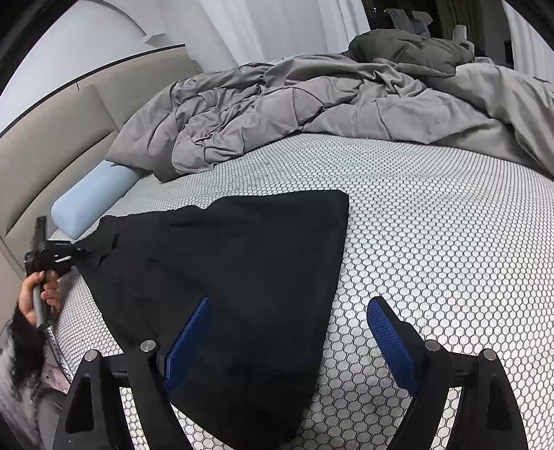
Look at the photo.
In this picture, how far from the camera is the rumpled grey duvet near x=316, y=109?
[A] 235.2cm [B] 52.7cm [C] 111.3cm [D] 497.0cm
[B] 52.7cm
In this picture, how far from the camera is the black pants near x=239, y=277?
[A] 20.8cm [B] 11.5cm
[A] 20.8cm
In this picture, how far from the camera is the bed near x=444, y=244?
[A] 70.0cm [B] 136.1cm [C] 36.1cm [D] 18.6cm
[D] 18.6cm
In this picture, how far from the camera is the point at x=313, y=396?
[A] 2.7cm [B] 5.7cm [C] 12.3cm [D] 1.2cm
[C] 12.3cm
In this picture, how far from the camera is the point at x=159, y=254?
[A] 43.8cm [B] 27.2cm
[B] 27.2cm
